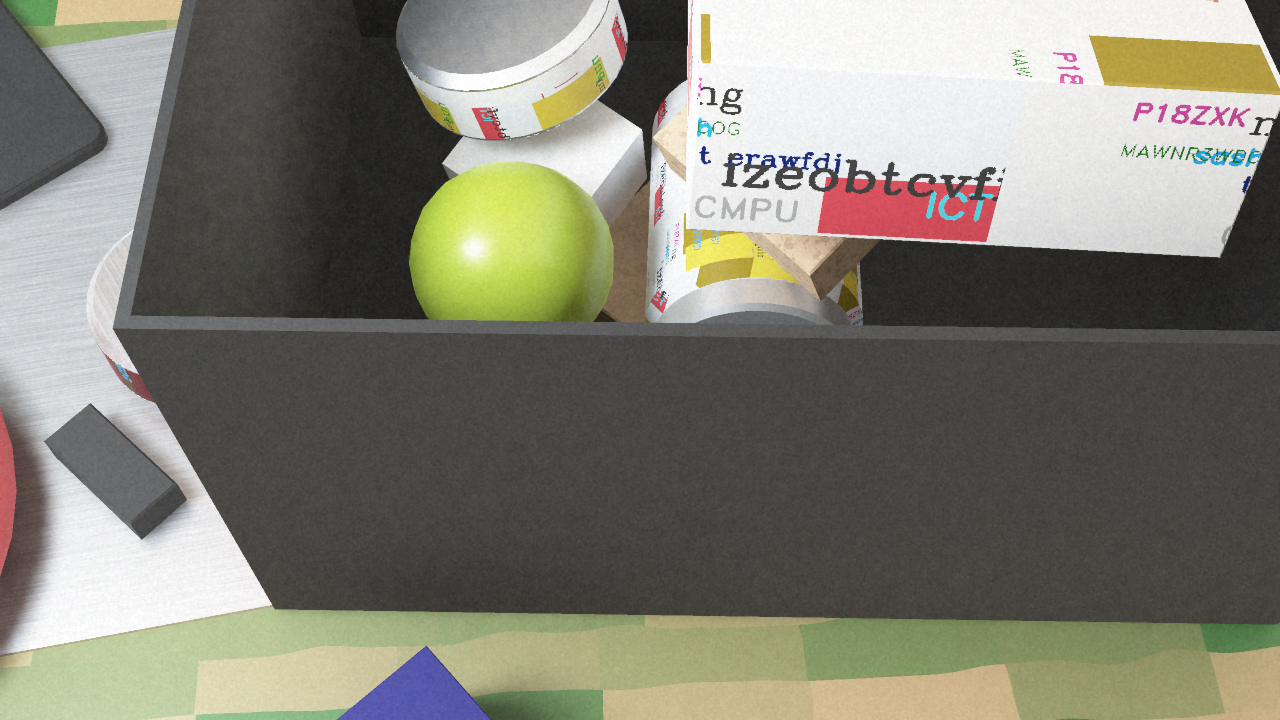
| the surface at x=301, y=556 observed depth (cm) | 58 |
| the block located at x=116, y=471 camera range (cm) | 64 |
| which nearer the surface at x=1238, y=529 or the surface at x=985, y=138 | surface at x=985, y=138 |
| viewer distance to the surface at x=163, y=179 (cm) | 46 |
